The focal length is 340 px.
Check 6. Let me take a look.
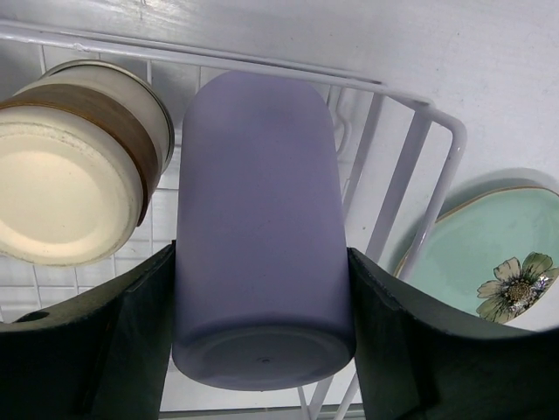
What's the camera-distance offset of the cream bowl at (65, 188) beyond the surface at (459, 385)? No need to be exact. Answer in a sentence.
The difference in camera distance, the cream bowl at (65, 188) minus the surface at (459, 385), is 0.06 m.
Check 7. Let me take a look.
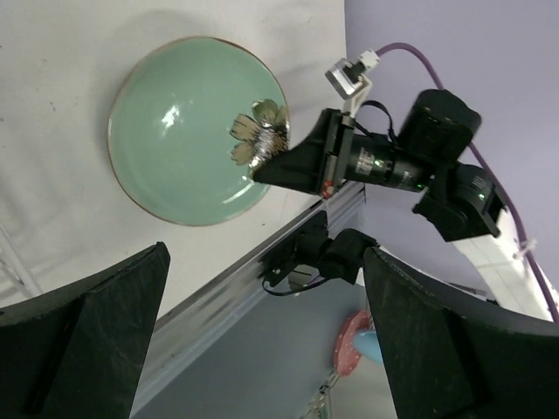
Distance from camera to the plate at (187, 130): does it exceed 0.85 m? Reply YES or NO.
NO
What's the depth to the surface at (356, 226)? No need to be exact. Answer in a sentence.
Along the camera's viewing axis, the surface at (356, 226) is 0.89 m out.
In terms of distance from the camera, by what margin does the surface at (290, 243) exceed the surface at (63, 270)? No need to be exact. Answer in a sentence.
Relative to the camera, the surface at (290, 243) is deeper than the surface at (63, 270) by 0.29 m.
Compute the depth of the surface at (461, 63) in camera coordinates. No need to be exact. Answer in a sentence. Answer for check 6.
By my estimate, the surface at (461, 63) is 0.26 m from the camera.
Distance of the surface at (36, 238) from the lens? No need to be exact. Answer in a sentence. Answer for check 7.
Seen from the camera, the surface at (36, 238) lies at a depth of 0.33 m.
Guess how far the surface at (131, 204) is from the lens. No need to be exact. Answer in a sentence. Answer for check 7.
From the lens, the surface at (131, 204) is about 0.40 m away.
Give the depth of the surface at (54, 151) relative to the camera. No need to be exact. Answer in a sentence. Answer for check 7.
The surface at (54, 151) lies at roughly 0.32 m from the camera.
